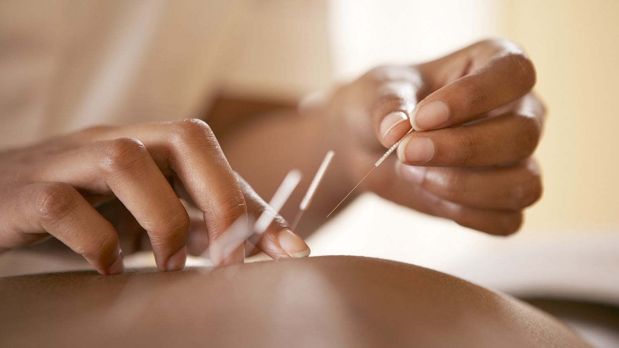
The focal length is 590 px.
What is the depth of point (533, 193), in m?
0.238
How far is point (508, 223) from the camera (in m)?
0.242
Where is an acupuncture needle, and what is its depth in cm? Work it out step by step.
Pixel: (373, 168)
Edge pixels: (327, 217), (412, 128)
Size in pixels = √((412 - 327)² + (217 - 128)²) = 123 px
Physical size ≈ 4.2 cm
Depth = focal length · physical size / size in pixels = 590 · 4.2 / 123 = 20.1 cm
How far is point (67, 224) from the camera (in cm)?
17.5
